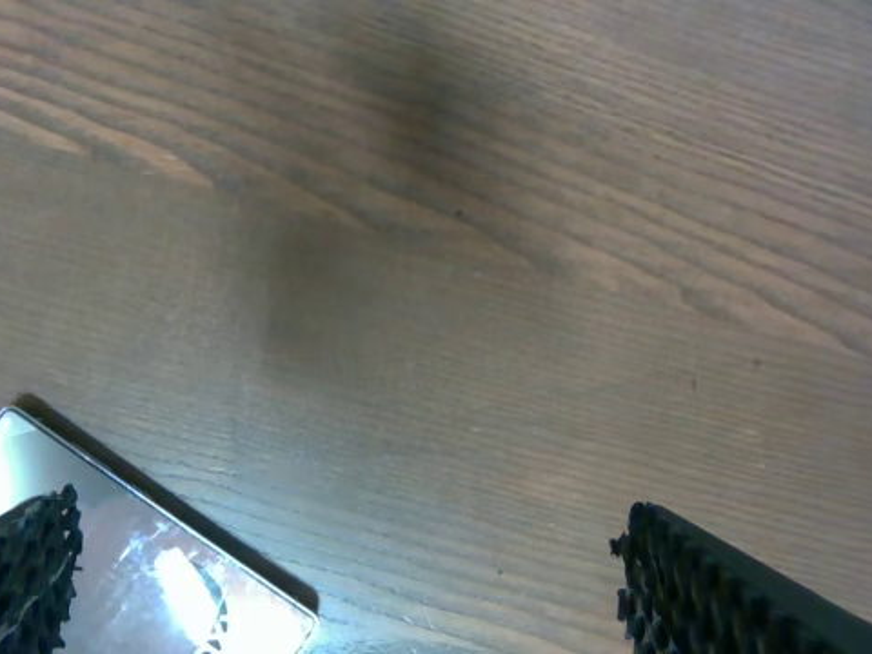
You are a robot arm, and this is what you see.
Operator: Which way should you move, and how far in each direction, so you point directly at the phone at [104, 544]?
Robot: left 10.8 cm; down 11.7 cm
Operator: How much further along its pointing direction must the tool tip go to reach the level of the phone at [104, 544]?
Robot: around 11.0 cm
